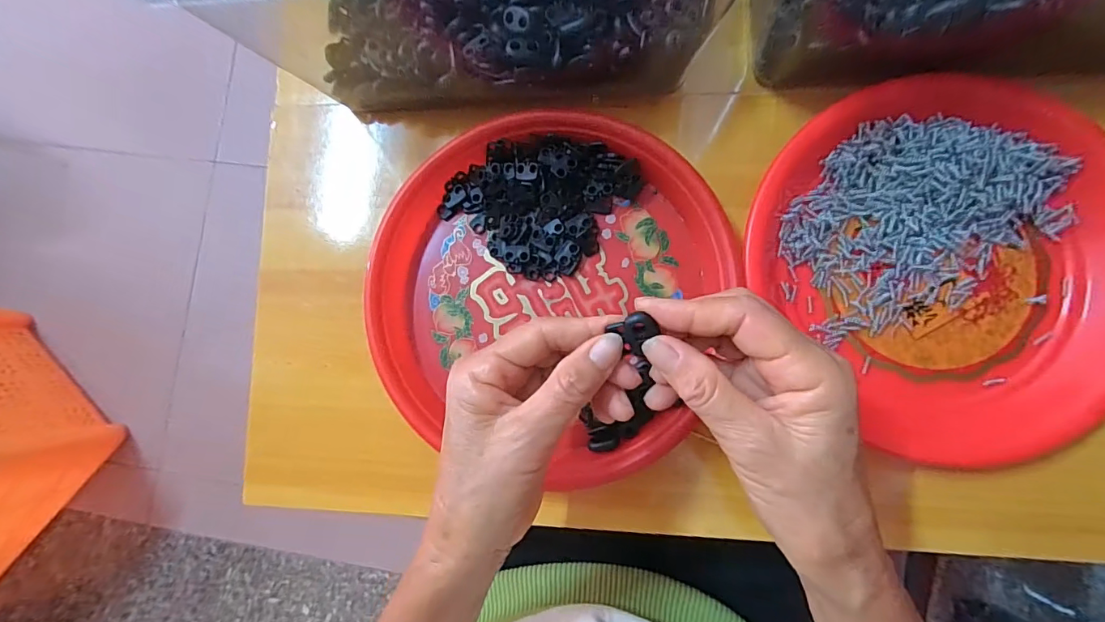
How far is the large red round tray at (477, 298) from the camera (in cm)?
31.5
